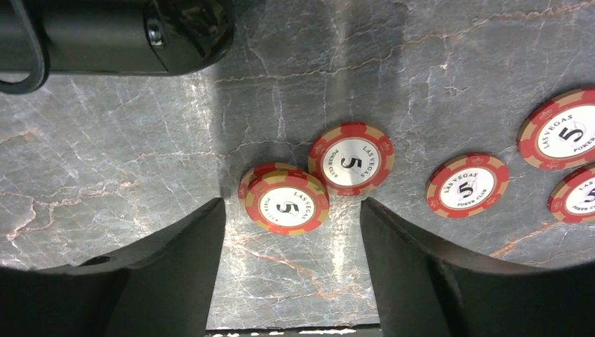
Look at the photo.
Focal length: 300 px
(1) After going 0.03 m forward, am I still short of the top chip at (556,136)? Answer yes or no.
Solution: No
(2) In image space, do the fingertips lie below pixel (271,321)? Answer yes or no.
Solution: No
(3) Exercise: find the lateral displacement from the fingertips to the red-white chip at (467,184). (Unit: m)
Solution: Right 0.09 m
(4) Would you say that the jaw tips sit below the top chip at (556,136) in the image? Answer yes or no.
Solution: Yes
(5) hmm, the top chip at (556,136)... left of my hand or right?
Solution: Right
